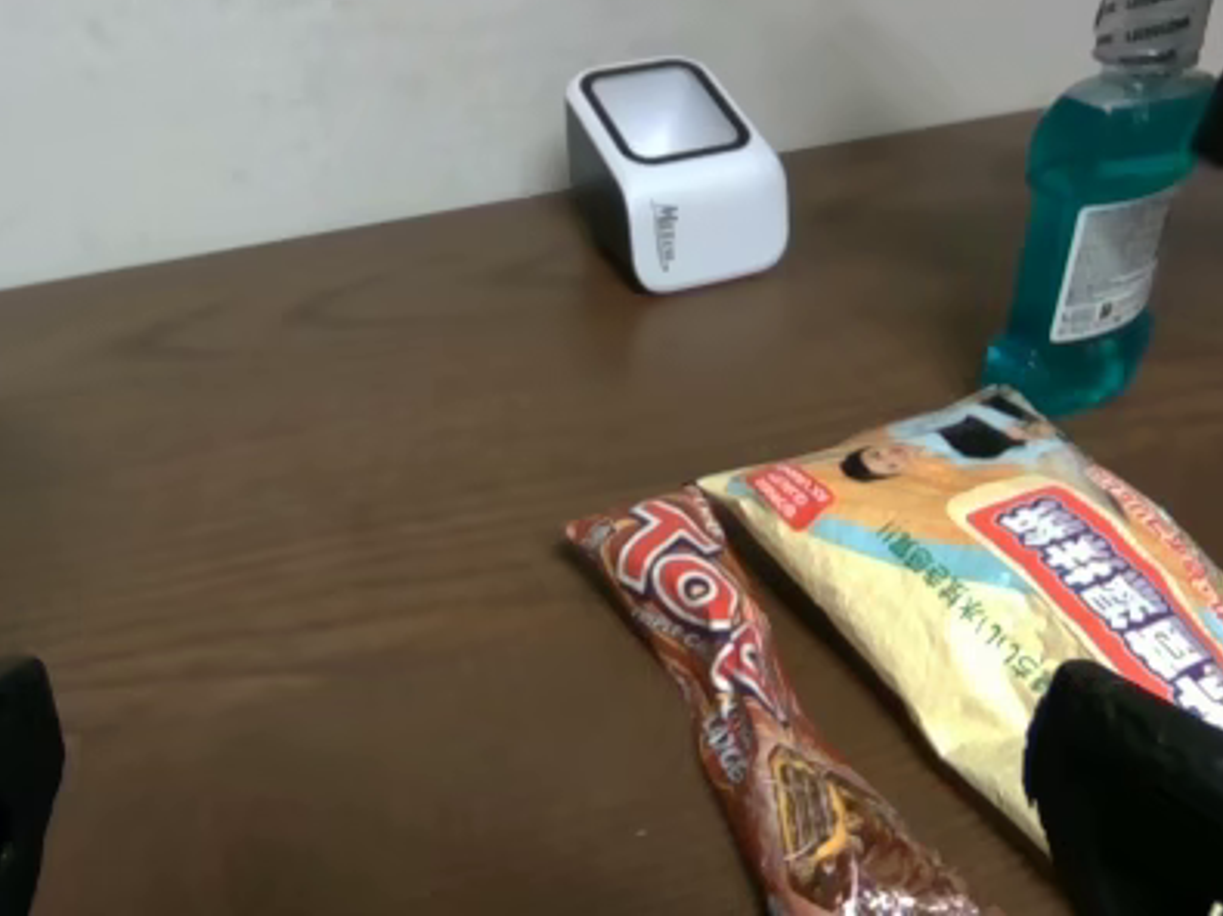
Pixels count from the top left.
Input: Would a camera move just long enough to touch the packet at [995, 564] be too short to touch the white barcode scanner?
Output: Yes
Input: For the packet at [995, 564] and the white barcode scanner to be equally far from the camera by moving only the white barcode scanner, should the white barcode scanner go toward the camera or away from the camera?
Output: Toward the camera
Input: If this photo were turned upside down, which would then appear higher in it: the white barcode scanner or the packet at [995, 564]?
Output: The packet
Input: Which of the white barcode scanner or the packet at [995, 564] would a right-to-left scan of the image pass over second?
Output: The white barcode scanner
Input: If a sideways scanning beam hits the packet at [995, 564] after the white barcode scanner, is it travelling toward the right or left?
Output: Right
